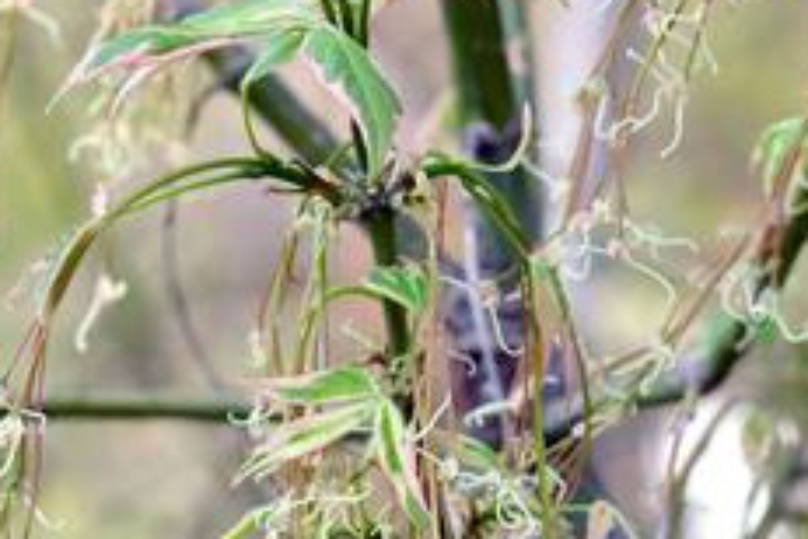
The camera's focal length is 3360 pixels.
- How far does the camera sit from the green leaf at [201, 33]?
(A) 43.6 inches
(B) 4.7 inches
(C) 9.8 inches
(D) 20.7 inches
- D
